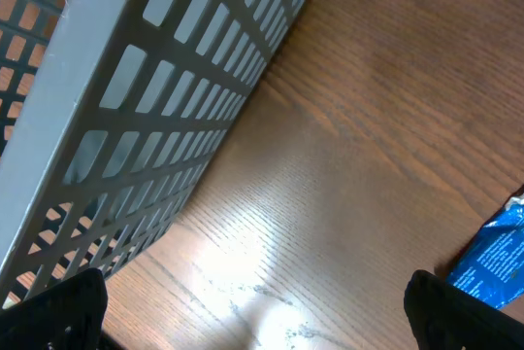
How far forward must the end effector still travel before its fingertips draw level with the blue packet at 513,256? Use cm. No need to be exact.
14
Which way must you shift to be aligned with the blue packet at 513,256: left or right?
right
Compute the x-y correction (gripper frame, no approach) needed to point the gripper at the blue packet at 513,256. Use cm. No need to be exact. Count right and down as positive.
23, 11
